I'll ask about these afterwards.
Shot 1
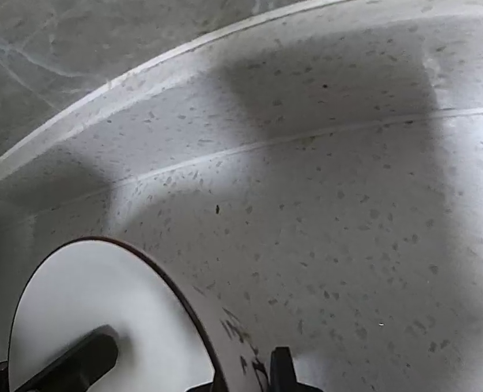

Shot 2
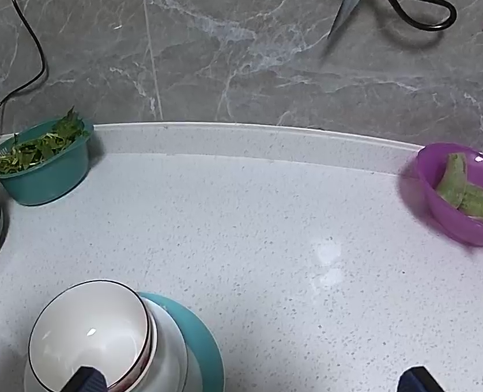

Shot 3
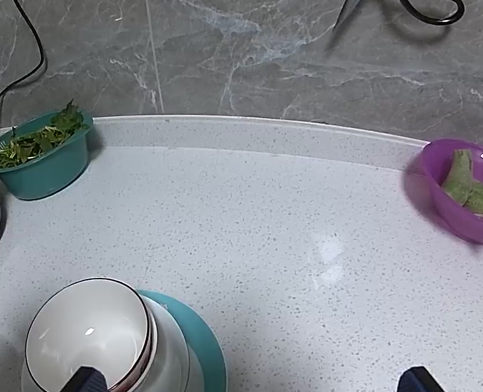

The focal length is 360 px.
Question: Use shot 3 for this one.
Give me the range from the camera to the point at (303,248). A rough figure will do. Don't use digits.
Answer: four hundred forty-one millimetres

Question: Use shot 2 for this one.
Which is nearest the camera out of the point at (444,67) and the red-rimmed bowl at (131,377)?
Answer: the red-rimmed bowl at (131,377)

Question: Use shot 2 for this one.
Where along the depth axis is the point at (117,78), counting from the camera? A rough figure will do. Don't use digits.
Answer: five hundred seventy-five millimetres

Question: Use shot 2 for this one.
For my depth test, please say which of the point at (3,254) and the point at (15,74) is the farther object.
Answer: the point at (15,74)

